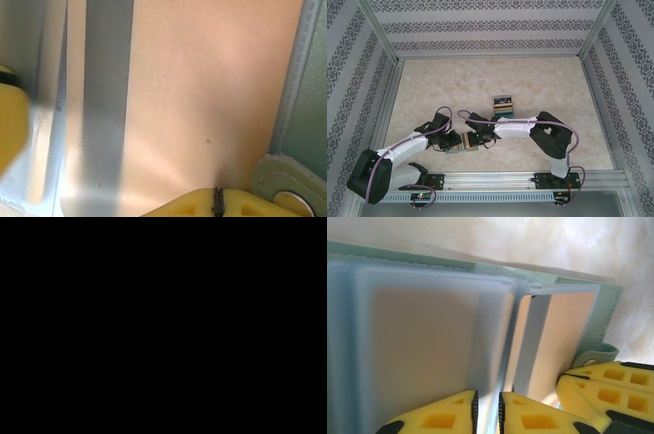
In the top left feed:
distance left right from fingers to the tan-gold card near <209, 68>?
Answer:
0.1 in to the left.
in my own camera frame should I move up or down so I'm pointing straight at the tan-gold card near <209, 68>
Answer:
Up.
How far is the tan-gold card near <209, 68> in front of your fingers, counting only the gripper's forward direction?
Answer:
0.5 in.
